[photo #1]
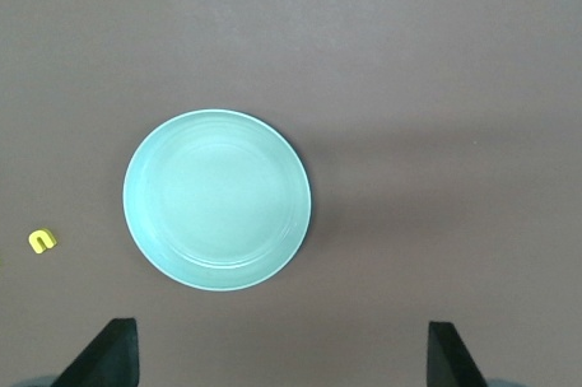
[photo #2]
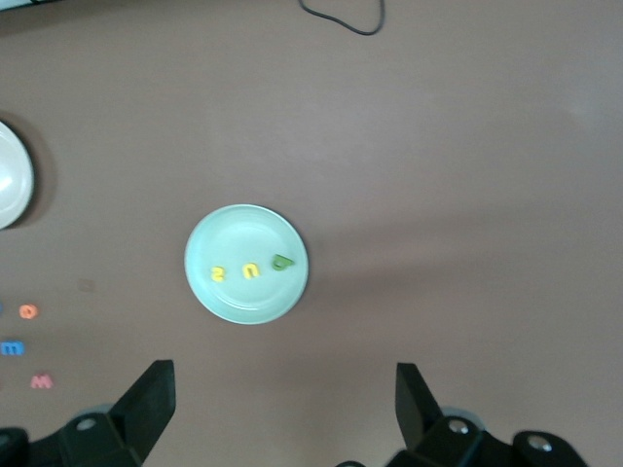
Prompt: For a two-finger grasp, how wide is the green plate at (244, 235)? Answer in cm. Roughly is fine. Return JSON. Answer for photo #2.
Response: {"answer_cm": 20}

